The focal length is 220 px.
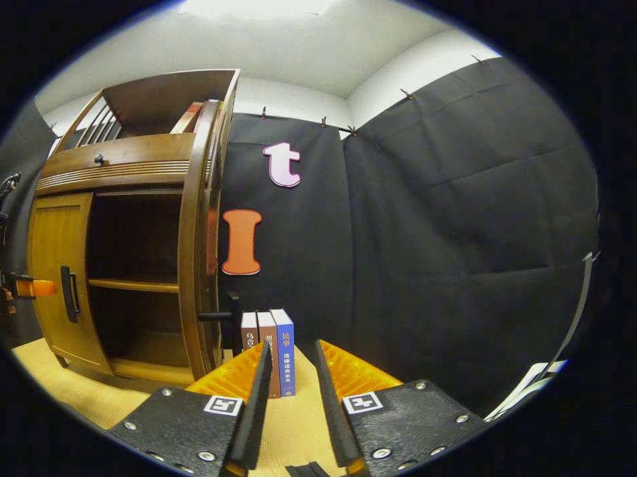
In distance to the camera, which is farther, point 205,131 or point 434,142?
point 434,142

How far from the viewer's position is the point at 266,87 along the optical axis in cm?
179.6

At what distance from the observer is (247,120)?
1.07m

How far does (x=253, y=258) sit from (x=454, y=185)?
92.8 cm

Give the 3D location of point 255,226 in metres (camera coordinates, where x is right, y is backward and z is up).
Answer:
(-0.298, -0.985, 0.068)

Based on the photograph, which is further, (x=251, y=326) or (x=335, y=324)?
(x=335, y=324)

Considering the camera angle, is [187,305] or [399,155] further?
[399,155]

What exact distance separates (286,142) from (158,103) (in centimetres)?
76.4

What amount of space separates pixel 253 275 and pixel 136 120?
1.11 m

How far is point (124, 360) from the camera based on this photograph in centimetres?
31.2

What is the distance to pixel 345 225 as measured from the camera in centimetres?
115.0

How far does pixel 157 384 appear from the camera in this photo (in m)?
0.29

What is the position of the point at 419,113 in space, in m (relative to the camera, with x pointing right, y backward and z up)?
(0.506, -0.756, 0.656)

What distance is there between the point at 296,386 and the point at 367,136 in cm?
142.1

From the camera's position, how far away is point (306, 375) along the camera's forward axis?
23.44 inches

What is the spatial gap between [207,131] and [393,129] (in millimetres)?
1078

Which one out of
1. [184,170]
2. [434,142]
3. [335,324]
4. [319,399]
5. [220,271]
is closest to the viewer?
[184,170]

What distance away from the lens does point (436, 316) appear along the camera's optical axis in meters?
0.65

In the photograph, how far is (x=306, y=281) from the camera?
3.403 ft

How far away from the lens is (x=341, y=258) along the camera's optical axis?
1113 mm

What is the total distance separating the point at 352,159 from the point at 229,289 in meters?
1.10

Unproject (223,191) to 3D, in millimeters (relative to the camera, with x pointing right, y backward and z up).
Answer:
(-457, -942, 268)

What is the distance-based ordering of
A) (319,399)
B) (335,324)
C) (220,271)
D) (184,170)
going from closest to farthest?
(184,170) → (319,399) → (220,271) → (335,324)
